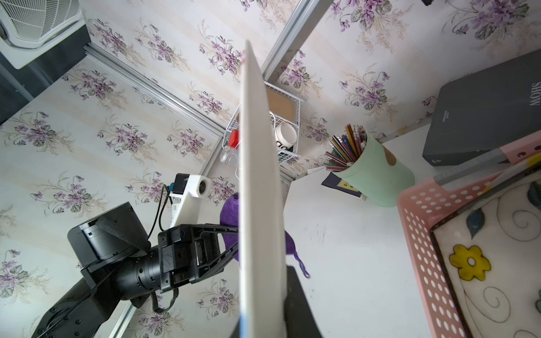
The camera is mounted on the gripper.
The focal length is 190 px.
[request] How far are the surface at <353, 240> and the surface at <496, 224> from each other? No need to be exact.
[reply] approximately 267 mm
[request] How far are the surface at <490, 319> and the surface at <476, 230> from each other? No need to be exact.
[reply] approximately 102 mm
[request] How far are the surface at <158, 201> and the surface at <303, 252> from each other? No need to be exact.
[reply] approximately 540 mm
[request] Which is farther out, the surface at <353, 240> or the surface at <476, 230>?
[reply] the surface at <353, 240>
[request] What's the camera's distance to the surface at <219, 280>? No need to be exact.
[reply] approximately 723 mm
